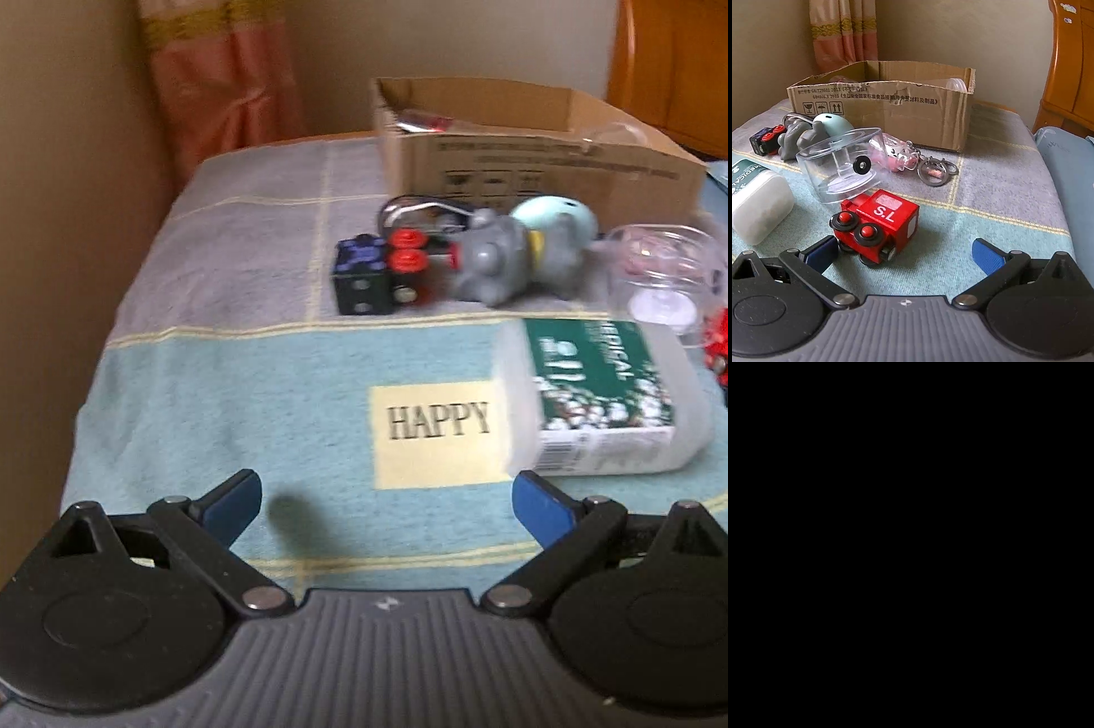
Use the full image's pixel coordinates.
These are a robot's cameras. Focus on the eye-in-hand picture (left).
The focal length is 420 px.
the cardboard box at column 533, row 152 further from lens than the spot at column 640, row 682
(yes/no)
yes

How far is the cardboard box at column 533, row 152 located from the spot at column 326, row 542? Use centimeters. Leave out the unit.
23.9

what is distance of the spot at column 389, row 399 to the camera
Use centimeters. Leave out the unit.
18.5

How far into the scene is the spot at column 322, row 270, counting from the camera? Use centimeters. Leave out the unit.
24.9

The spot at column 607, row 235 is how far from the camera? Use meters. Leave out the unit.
0.262

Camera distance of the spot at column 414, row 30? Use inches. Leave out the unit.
26.8

